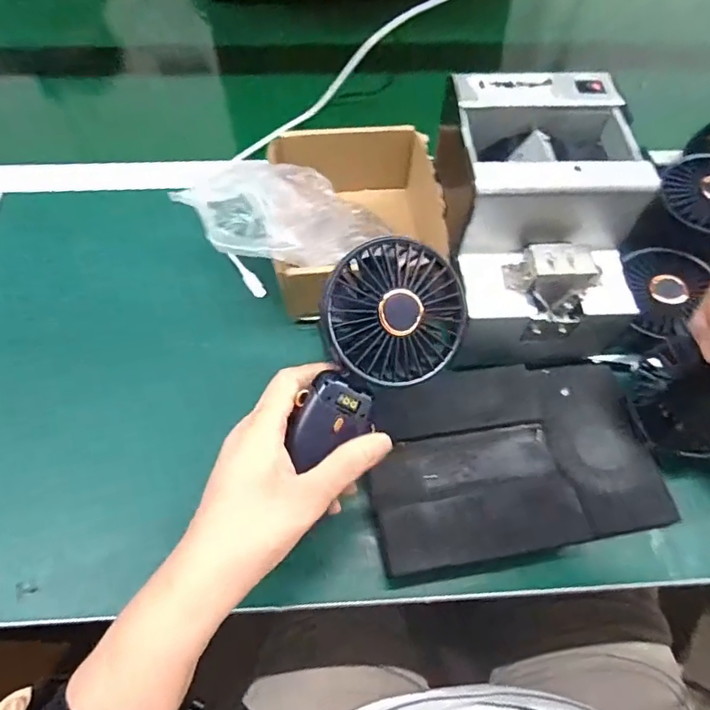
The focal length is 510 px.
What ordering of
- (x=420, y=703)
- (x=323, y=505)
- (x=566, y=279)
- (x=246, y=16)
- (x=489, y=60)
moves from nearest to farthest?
(x=323, y=505) → (x=566, y=279) → (x=420, y=703) → (x=246, y=16) → (x=489, y=60)

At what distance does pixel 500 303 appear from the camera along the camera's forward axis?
1.233ft

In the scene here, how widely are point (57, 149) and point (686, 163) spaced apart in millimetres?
1199

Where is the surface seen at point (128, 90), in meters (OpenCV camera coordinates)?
(-0.471, -0.550, 1.068)

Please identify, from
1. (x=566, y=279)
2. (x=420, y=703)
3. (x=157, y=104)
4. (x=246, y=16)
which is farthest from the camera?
(x=157, y=104)

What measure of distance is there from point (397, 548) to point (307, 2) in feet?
2.625

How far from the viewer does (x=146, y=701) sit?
24.0 centimetres

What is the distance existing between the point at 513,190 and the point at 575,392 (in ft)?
0.570

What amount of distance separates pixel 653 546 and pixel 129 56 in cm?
115.8

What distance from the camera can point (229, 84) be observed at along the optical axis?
86.7cm

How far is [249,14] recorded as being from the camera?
788 mm

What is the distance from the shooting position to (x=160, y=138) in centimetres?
115.5

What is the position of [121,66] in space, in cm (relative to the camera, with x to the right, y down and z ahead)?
(-46.4, -57.3, 101.9)

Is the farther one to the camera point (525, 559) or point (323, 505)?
point (525, 559)

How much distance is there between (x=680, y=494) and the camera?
1.259 ft

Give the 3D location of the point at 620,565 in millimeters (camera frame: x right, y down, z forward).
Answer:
(190, 150, 367)

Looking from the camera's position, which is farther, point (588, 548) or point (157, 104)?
point (157, 104)

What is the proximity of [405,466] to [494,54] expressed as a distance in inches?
31.44

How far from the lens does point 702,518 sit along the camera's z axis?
1.231 ft

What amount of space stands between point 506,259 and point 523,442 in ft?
0.450

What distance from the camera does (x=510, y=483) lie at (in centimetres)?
35.7

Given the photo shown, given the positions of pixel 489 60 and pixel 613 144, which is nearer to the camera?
pixel 613 144

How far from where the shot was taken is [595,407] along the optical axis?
0.407 meters
